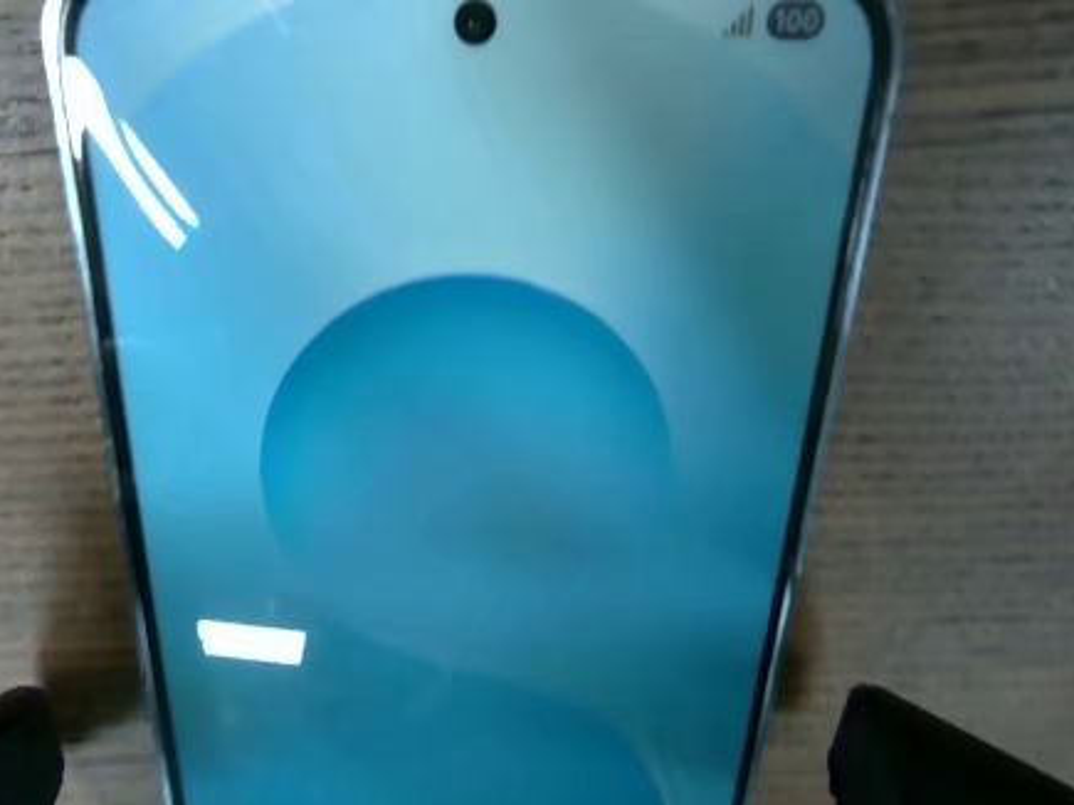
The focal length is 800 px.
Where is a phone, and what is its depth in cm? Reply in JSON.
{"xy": [470, 223], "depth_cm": 7.3}
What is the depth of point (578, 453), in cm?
8.2
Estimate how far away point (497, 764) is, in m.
0.096
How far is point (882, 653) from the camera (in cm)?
10.1
